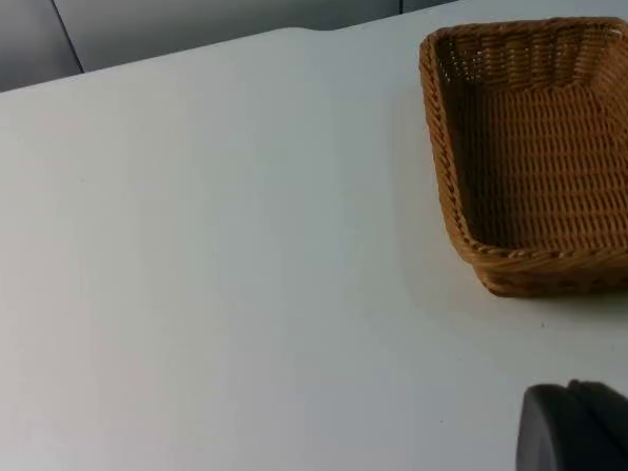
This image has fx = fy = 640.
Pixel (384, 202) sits 56 centimeters from the camera.
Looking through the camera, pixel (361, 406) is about 43 centimeters away.
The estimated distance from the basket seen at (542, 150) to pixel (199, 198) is 31 centimeters.
